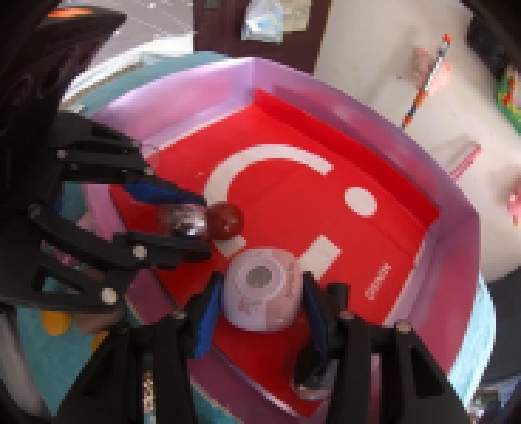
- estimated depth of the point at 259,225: 0.149 m
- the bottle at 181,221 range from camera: 0.110 m
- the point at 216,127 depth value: 0.203 m
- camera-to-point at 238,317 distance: 0.097 m
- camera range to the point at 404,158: 0.139 m
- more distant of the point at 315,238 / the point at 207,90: the point at 207,90
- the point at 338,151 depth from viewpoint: 0.184 m
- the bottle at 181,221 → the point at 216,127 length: 0.144 m
